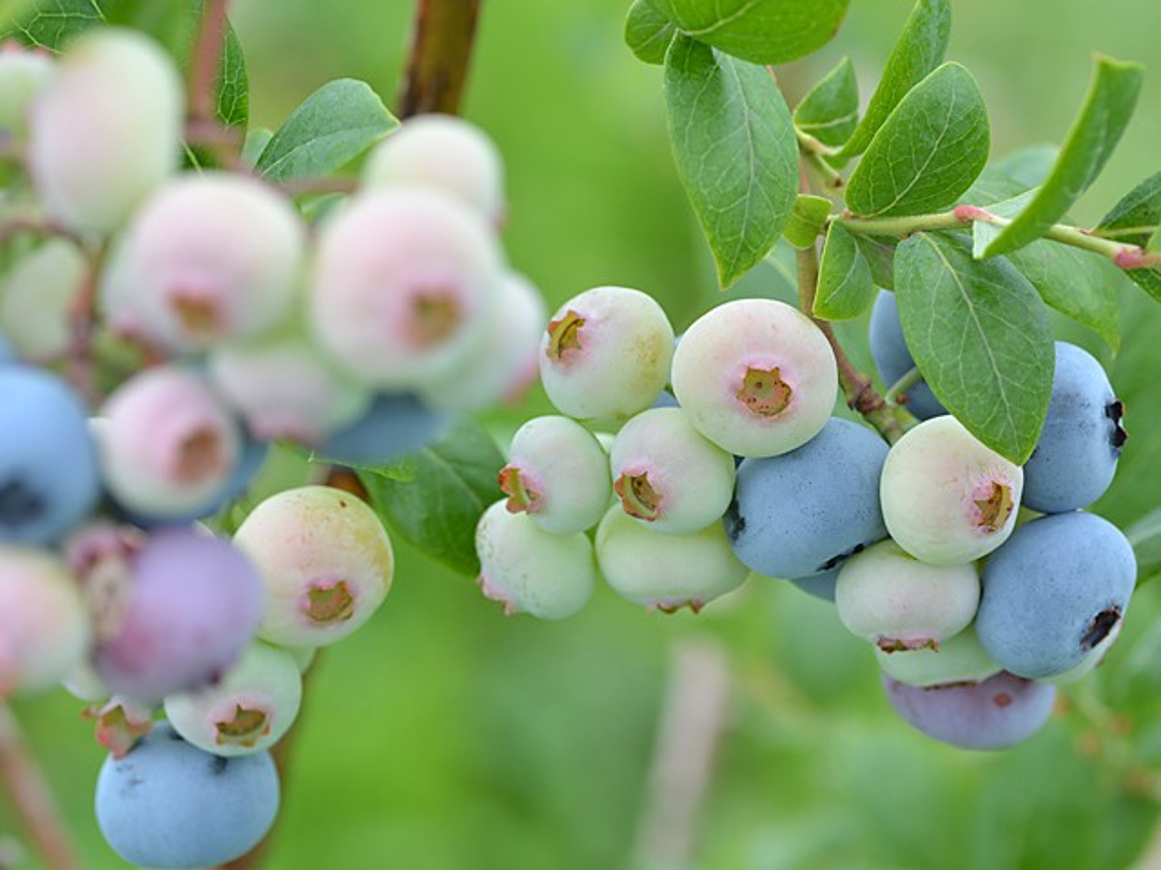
From the unripe green blueberry @ (106,129) to the blueberry @ (1074,437) it is 95 mm.
The camera is separated from pixel (253,724) by 207 mm.
The berry stem @ (984,216) is at a depth of 197 mm.
The depth of the oval green leaf @ (731,153) is 199 mm.
Looking at the unripe green blueberry @ (106,129) and the blueberry @ (1074,437), the one further back is the blueberry.
The camera sees the blueberry cluster @ (815,504) at a depth of 200 mm.
Of the ripe blue blueberry @ (975,709) and pixel (198,660), nearest the camera position is pixel (198,660).
The camera sees pixel (224,296) at a depth of 142 mm.
